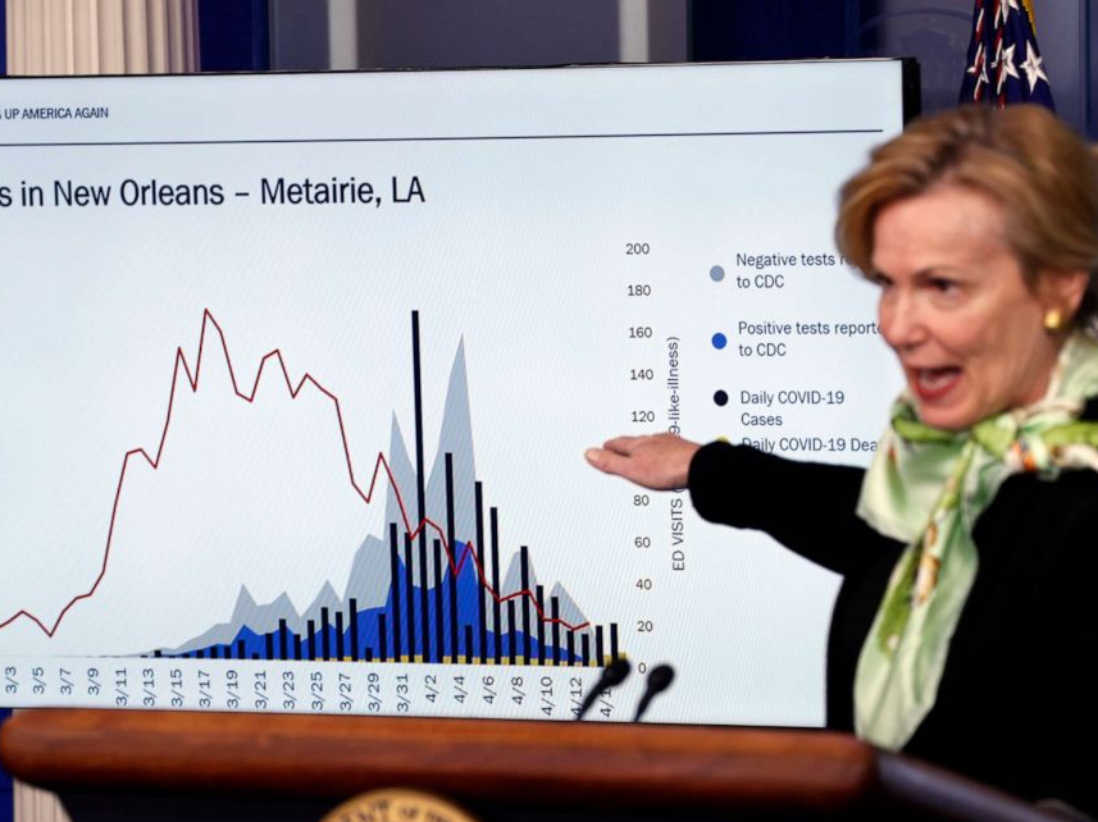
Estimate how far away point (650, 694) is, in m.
6.73
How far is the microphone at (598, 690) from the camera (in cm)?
670.0
